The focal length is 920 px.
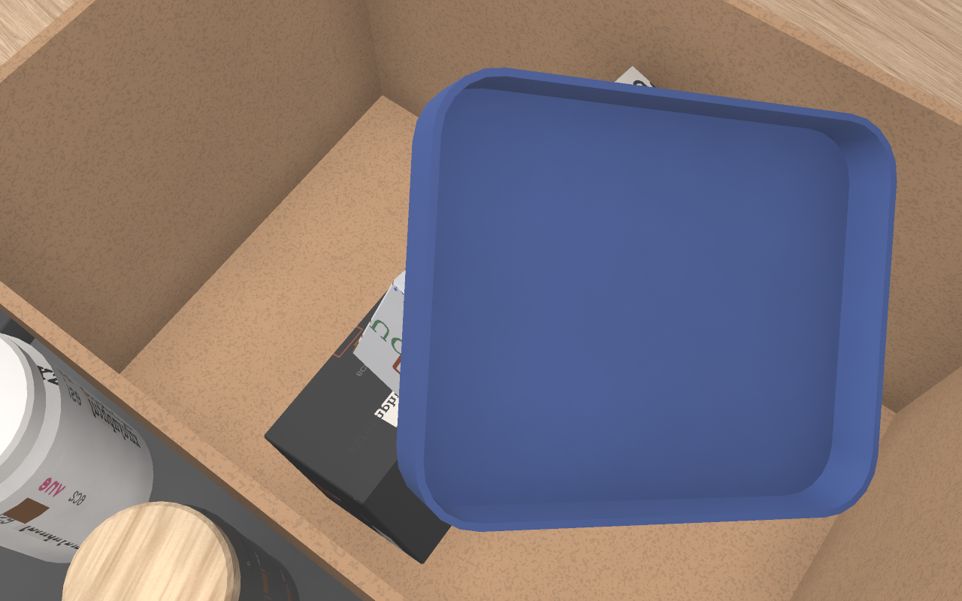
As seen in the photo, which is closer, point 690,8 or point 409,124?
point 690,8

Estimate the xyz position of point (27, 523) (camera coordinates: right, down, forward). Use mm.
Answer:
(-199, 98, 403)

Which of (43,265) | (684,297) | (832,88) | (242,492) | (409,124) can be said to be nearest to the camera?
(242,492)

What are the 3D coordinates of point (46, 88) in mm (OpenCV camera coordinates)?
(-172, -84, 362)

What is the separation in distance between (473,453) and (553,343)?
45mm

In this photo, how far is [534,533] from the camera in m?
0.488

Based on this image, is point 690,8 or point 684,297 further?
point 690,8

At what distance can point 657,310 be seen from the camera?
0.320 metres

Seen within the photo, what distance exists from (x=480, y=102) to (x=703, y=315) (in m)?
0.109

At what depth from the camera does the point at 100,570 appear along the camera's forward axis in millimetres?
353

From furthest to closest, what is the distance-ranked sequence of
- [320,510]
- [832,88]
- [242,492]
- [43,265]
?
[320,510] > [43,265] > [832,88] > [242,492]

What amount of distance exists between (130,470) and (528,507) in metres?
0.253

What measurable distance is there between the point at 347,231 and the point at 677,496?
11.91 inches

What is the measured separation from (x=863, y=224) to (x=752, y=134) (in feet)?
0.176

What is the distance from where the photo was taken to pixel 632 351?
1.042 feet

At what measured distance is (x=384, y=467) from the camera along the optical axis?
1.344 ft

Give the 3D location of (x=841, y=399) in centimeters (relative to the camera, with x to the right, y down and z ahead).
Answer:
(13.5, 3.7, 34.3)

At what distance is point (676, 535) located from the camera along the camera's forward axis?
487 mm

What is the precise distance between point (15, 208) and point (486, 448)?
23.1 centimetres

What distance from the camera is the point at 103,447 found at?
1.417 feet

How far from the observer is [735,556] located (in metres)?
0.483

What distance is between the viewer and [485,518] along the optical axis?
286mm

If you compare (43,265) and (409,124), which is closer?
(43,265)
